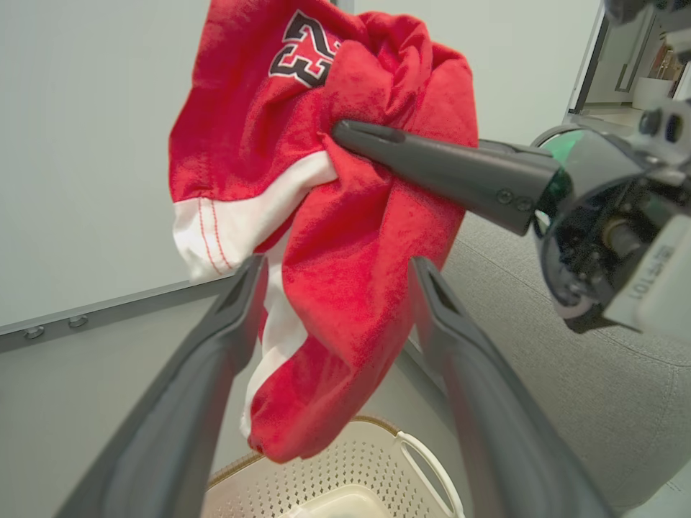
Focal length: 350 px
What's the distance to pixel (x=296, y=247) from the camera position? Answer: roughly 12.7 cm
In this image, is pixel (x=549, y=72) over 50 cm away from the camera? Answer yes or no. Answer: yes
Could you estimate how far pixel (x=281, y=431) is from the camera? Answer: roughly 13.5 cm
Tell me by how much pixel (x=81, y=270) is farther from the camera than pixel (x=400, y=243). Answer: roughly 55.6 cm
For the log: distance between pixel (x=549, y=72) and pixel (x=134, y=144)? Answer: roughly 124.4 cm
